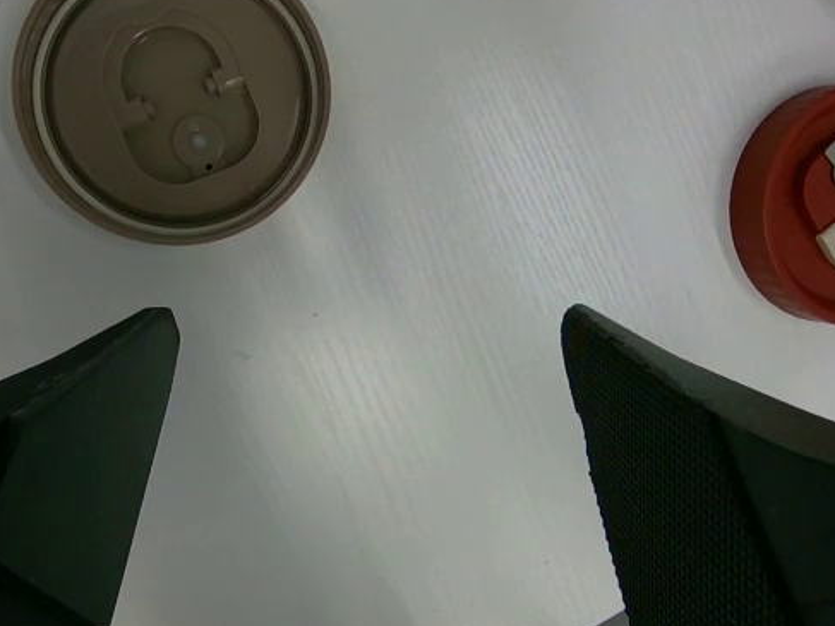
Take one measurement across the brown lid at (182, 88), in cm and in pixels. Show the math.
True span: about 11.6 cm
Opposite edges: (14, 88), (328, 88)
Span in the image = 328 - 14 = 314 px
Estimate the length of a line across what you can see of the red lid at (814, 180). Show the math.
True span: about 10.4 cm
Opposite edges: (814, 90), (814, 318)
Span in the image = 318 - 90 = 228 px
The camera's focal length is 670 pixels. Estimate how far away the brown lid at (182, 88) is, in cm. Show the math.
Distance = focal length * true span / span in the image = 670 * 11.6 / 314 = 24.8 cm
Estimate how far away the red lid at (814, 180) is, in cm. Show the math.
Distance = focal length * true span / span in the image = 670 * 10.4 / 228 = 30.6 cm
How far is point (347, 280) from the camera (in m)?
0.28
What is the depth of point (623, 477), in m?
0.11
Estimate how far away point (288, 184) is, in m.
0.26
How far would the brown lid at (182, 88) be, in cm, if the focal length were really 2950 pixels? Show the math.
Distance = focal length * true span / span in the image = 2950 * 11.6 / 314 = 109.0 cm
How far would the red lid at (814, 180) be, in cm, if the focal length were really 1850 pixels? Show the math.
Distance = focal length * true span / span in the image = 1850 * 10.4 / 228 = 84.4 cm
